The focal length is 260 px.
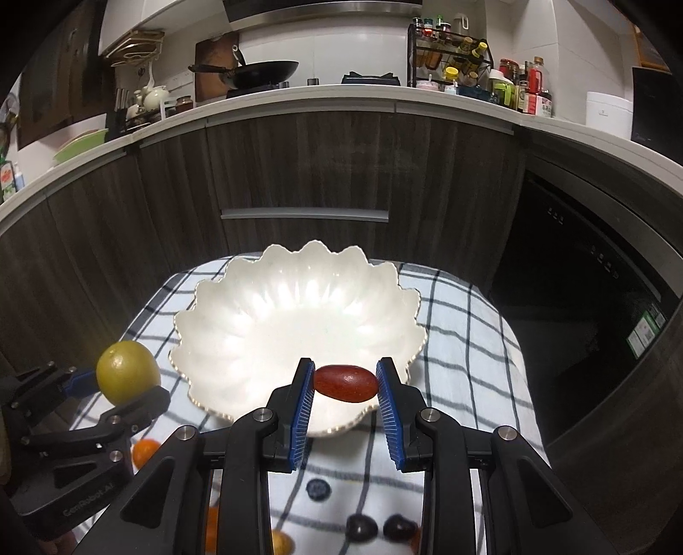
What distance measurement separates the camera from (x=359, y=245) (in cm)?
86.4

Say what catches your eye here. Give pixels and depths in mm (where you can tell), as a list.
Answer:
- blueberry (318, 488): 181 mm
- dishwasher (598, 308)
- apple (127, 377): 110 mm
- red oval fruit (347, 383): 106 mm

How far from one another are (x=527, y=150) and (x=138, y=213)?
138.7 centimetres

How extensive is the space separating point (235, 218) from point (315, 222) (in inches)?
11.54

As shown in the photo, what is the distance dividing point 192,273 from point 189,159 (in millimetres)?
558

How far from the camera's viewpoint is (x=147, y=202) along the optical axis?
0.82 m

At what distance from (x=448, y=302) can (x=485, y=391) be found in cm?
15.6

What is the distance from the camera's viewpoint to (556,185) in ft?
1.44

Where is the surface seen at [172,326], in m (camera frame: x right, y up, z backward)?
(-0.263, -0.049, -0.337)

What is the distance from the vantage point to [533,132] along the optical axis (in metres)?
0.49

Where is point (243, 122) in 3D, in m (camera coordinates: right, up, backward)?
(-0.308, 0.518, -0.628)

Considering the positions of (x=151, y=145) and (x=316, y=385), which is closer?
(x=316, y=385)

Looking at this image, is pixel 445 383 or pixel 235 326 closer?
pixel 445 383

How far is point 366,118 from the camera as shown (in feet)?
1.98

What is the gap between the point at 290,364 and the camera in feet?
0.98

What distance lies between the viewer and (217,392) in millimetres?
239

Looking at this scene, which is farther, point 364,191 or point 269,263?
point 364,191

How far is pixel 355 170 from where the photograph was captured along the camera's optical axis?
705mm
